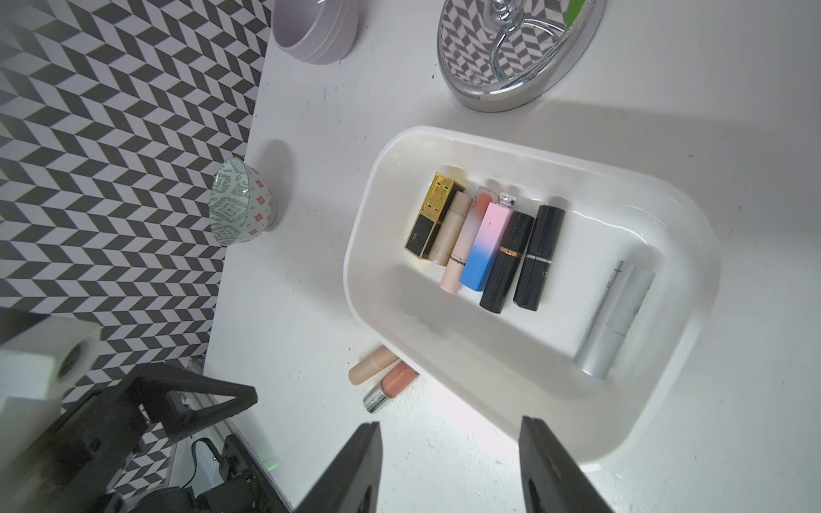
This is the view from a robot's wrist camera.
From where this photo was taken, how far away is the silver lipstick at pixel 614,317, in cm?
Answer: 19.3 cm.
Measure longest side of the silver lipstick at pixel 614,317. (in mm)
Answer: 76 mm.
